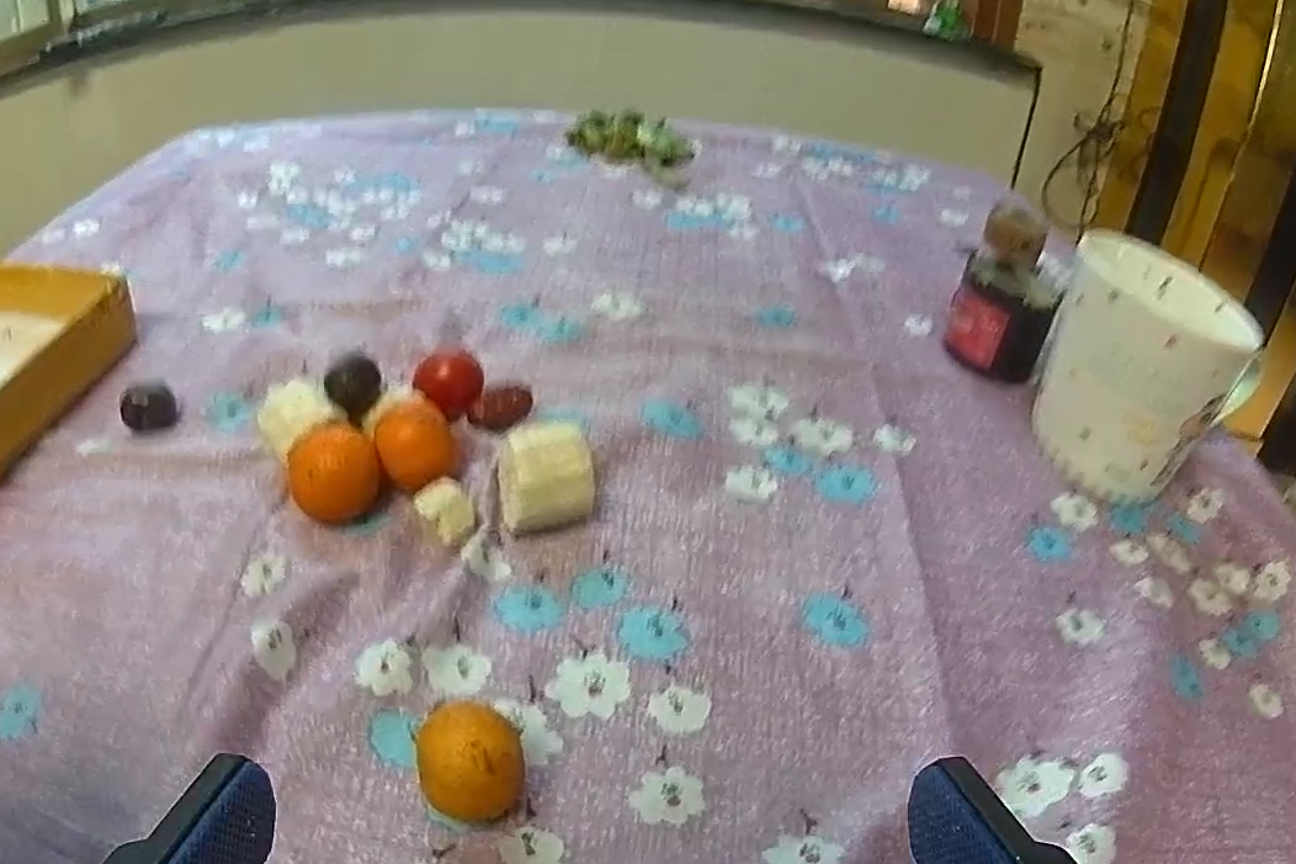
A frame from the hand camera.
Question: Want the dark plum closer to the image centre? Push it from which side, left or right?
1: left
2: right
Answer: 1: left

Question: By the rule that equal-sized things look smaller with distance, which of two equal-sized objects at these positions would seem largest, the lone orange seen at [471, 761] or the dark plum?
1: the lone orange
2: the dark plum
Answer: 1: the lone orange

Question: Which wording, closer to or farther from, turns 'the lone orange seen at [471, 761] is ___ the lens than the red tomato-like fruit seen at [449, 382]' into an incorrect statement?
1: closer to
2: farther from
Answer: 2: farther from

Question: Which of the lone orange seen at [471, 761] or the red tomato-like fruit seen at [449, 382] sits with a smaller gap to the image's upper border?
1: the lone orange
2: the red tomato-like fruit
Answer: 2: the red tomato-like fruit

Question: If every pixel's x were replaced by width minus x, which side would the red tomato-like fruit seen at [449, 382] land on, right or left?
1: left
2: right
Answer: 2: right

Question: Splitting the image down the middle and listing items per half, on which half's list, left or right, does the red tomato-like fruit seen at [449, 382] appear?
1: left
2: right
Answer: 1: left

